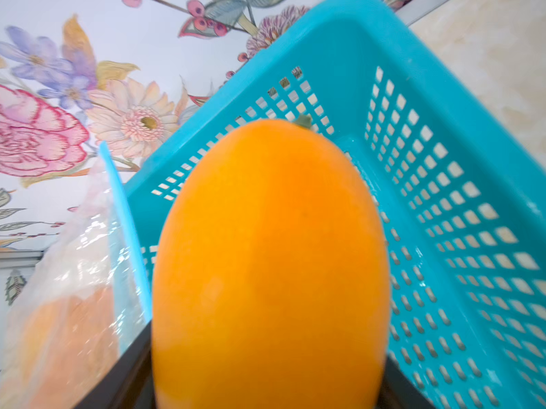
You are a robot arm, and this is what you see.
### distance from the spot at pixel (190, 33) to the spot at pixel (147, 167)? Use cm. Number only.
12.0

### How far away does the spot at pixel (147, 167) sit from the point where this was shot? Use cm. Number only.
19.2

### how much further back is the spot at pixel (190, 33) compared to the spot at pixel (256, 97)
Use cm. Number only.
3.2

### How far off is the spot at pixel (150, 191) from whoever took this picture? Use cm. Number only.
20.1

